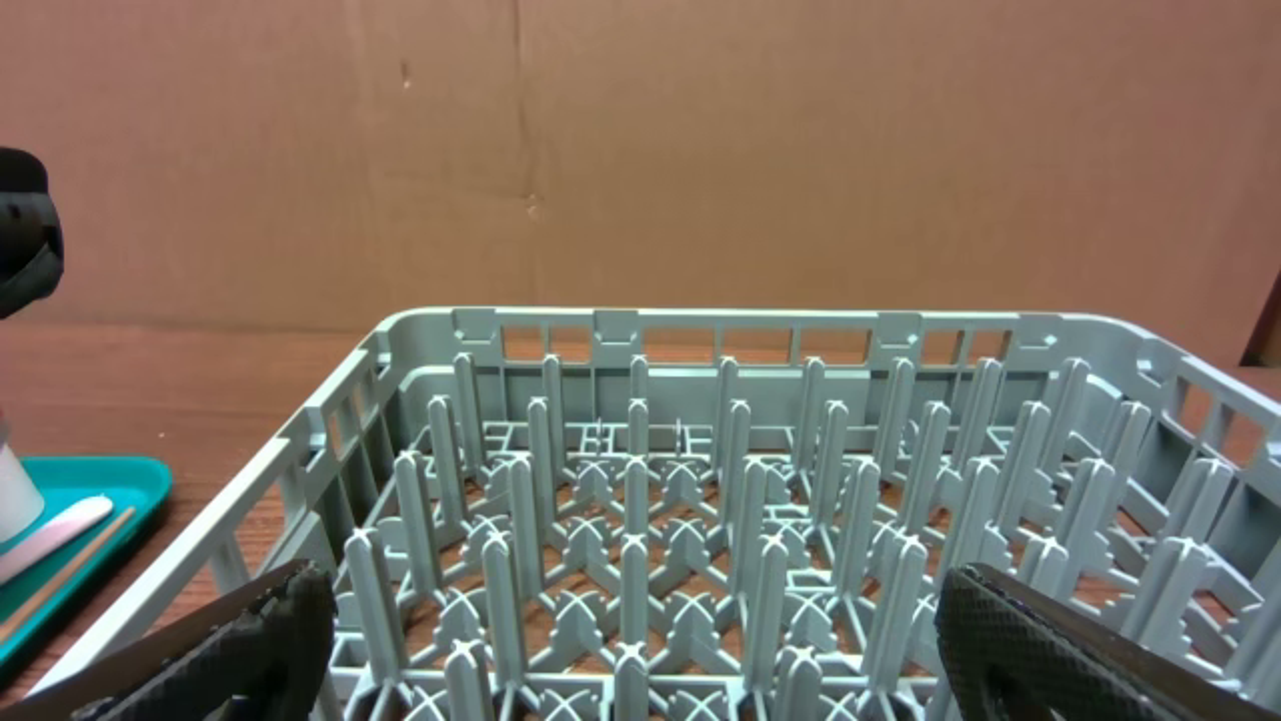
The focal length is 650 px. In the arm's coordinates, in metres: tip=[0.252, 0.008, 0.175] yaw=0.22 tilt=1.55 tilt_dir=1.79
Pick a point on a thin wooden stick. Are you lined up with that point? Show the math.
Thin wooden stick: pixel (65, 577)
Where the gripper would land if it went straight down: below the image
Error right in the image ≈ -0.299 m
Error up in the image ≈ 0.182 m
Image right, in the arm's axes = (cos(yaw), sin(yaw)) = (cos(0.22), sin(0.22)) = (0.976, 0.218)
Image up, in the arm's axes = (-sin(yaw), cos(yaw)) = (-0.218, 0.976)
Move = error right · image right + error up · image up = -0.299 · (0.976, 0.218) + 0.182 · (-0.218, 0.976) = (-0.331, 0.112) m
Goal = tip + move = (0.252, 0.008) + (-0.331, 0.112) = (-0.079, 0.120) m
Length of the move = √((-0.331)² + 0.112²) = 0.349 m
Lined up (within 0.02 m)? 0.349 ≥ 0.02, so no
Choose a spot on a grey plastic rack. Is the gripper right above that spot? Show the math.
Grey plastic rack: pixel (487, 477)
Where the gripper would land if it went straight down: below the image
Error right in the image ≈ -0.096 m
Error up in the image ≈ 0.275 m
Image right, in the arm's axes = (cos(yaw), sin(yaw)) = (cos(0.22), sin(0.22)) = (0.976, 0.218)
Image up, in the arm's axes = (-sin(yaw), cos(yaw)) = (-0.218, 0.976)
Move = error right · image right + error up · image up = -0.096 · (0.976, 0.218) + 0.275 · (-0.218, 0.976) = (-0.154, 0.247) m
Goal = tip + move = (0.252, 0.008) + (-0.154, 0.247) = (0.098, 0.255) m
Length of the move = √((-0.154)² + 0.247²) = 0.291 m
Lined up (within 0.02 m)? 0.291 ≥ 0.02, so no
